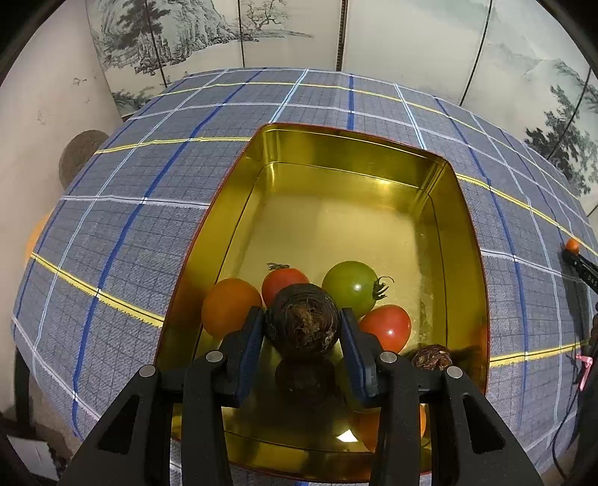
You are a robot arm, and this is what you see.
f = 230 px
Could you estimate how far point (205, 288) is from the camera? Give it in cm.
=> 13.8
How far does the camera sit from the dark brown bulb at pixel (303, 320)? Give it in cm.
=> 10.1
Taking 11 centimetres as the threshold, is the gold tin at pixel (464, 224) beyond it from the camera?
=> yes
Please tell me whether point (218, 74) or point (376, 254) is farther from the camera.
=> point (218, 74)
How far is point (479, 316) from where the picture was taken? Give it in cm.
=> 10.5
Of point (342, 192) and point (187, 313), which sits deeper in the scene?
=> point (342, 192)
